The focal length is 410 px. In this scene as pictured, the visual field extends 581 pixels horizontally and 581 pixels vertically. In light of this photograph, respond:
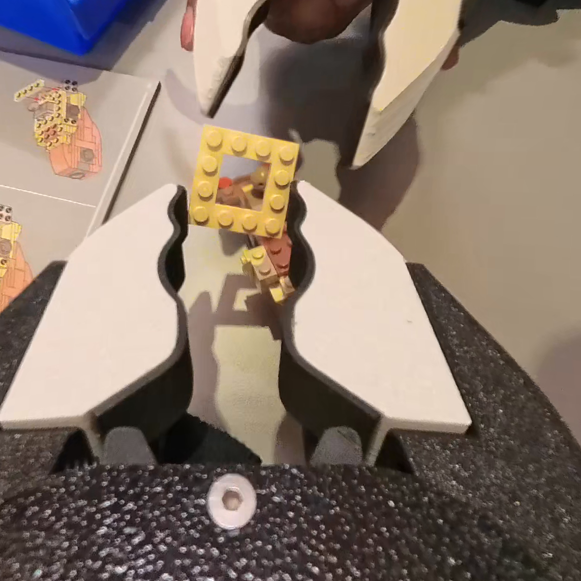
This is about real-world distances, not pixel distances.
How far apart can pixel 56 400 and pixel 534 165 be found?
27.4 centimetres

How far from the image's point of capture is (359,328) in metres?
0.081

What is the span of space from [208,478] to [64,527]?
0.017 meters

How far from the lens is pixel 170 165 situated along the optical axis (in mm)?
223

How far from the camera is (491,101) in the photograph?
26.0cm

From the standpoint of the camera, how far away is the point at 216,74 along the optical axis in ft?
0.399

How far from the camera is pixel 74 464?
0.063 metres

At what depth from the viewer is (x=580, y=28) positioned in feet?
0.929

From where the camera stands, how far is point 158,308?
0.079 metres

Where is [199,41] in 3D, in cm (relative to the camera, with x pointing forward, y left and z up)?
(12.2, 3.1, 8.3)

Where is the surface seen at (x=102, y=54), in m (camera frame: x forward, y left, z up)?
(0.237, 0.125, 0.157)

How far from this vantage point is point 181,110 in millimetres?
233

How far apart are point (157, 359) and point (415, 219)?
19.3 cm

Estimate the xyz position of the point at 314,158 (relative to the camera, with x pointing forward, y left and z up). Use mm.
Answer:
(236, -13, 79)

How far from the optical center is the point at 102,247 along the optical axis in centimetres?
9.1
